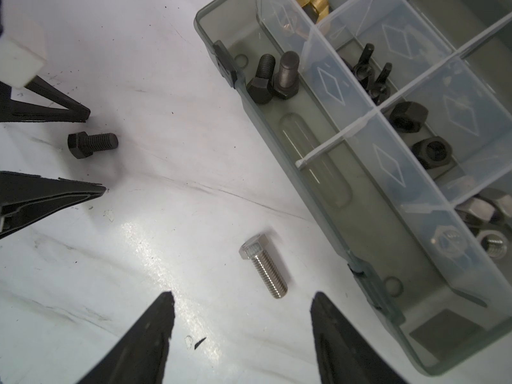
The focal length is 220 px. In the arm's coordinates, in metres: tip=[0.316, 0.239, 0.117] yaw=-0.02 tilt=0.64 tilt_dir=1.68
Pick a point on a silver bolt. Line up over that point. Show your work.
Silver bolt: pixel (265, 268)
Going straight down, the gripper lands at: (253, 269)
Gap right in the image ≈ 0.009 m
Gap up in the image ≈ 0.001 m
Image right, in the arm's axes = (cos(yaw), sin(yaw)) = (cos(-0.02), sin(-0.02)) = (1.000, -0.020)
Image up, in the arm's axes = (-sin(yaw), cos(yaw)) = (0.020, 1.000)
Move = gap right * image right + gap up * image up = 0.009 * (1.000, -0.020) + 0.001 * (0.020, 1.000) = (0.009, 0.001) m
New position = tip + move = (0.316, 0.239) + (0.009, 0.001) = (0.325, 0.240) m
Length of the move = sqrt(0.009^2 + 0.001^2) = 0.009 m
Already lined up (within 0.02 m)? 0.009 < 0.02, so yes
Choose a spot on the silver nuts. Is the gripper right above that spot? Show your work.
Silver nuts: pixel (489, 209)
Going straight down, the gripper lands at: (253, 269)
Gap right in the image ≈ 0.174 m
Gap up in the image ≈ 0.046 m
Image right, in the arm's axes = (cos(yaw), sin(yaw)) = (cos(-0.02), sin(-0.02)) = (1.000, -0.020)
Image up, in the arm's axes = (-sin(yaw), cos(yaw)) = (0.020, 1.000)
Move = gap right * image right + gap up * image up = 0.174 * (1.000, -0.020) + 0.046 * (0.020, 1.000) = (0.175, 0.043) m
New position = tip + move = (0.316, 0.239) + (0.175, 0.043) = (0.491, 0.282) m
Length of the move = sqrt(0.175^2 + 0.043^2) = 0.180 m
Lined up (within 0.02 m)? 0.180 >= 0.02, so no
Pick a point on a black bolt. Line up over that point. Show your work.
Black bolt: pixel (91, 144)
Going straight down, the gripper lands at: (253, 269)
Gap right in the image ≈ -0.161 m
Gap up in the image ≈ 0.107 m
Image right, in the arm's axes = (cos(yaw), sin(yaw)) = (cos(-0.02), sin(-0.02)) = (1.000, -0.020)
Image up, in the arm's axes = (-sin(yaw), cos(yaw)) = (0.020, 1.000)
Move = gap right * image right + gap up * image up = -0.161 * (1.000, -0.020) + 0.107 * (0.020, 1.000) = (-0.159, 0.110) m
New position = tip + move = (0.316, 0.239) + (-0.159, 0.110) = (0.157, 0.349) m
Length of the move = sqrt((-0.159)^2 + 0.110^2) = 0.193 m
Already lined up (within 0.02 m)? 0.193 >= 0.02, so no
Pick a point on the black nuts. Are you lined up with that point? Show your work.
Black nuts: pixel (408, 116)
Going straight down, the gripper lands at: (253, 269)
Gap right in the image ≈ 0.128 m
Gap up in the image ≈ 0.119 m
Image right, in the arm's axes = (cos(yaw), sin(yaw)) = (cos(-0.02), sin(-0.02)) = (1.000, -0.020)
Image up, in the arm's axes = (-sin(yaw), cos(yaw)) = (0.020, 1.000)
Move = gap right * image right + gap up * image up = 0.128 * (1.000, -0.020) + 0.119 * (0.020, 1.000) = (0.130, 0.116) m
New position = tip + move = (0.316, 0.239) + (0.130, 0.116) = (0.446, 0.355) m
Length of the move = sqrt(0.130^2 + 0.116^2) = 0.174 m
Lined up (within 0.02 m)? 0.174 >= 0.02, so no
